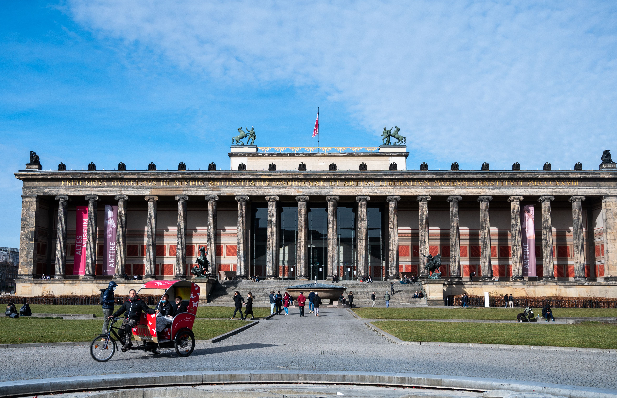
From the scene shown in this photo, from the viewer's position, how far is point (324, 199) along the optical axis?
223 feet

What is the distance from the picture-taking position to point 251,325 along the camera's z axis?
29.5 m

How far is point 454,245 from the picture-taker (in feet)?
209

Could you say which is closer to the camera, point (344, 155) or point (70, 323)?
point (70, 323)

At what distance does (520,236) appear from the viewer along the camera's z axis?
63.6 m

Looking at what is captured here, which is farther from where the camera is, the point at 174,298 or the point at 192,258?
the point at 192,258

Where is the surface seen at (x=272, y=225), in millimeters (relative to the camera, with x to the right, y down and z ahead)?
(-4188, 3096, 64742)

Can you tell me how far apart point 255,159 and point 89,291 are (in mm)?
26141

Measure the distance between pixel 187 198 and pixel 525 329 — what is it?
4641 cm

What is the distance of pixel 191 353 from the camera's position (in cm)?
1695

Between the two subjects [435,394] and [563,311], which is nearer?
[435,394]

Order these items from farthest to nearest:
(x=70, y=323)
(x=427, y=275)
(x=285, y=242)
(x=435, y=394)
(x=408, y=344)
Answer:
(x=285, y=242)
(x=427, y=275)
(x=70, y=323)
(x=408, y=344)
(x=435, y=394)

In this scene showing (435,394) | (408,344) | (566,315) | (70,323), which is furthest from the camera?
(566,315)

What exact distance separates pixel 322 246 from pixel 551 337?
49126mm

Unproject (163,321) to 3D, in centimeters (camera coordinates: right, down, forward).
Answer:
(-408, 347, 1593)

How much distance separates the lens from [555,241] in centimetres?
6822

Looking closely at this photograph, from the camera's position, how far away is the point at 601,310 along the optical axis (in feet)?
141

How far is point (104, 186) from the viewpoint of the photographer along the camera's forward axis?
65.1 m

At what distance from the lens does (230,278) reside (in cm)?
6745

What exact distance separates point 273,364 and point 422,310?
1167 inches

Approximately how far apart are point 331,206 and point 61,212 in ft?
102

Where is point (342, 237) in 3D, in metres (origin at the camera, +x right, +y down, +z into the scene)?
(4.21, 4.79, 70.59)

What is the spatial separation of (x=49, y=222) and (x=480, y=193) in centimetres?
5180
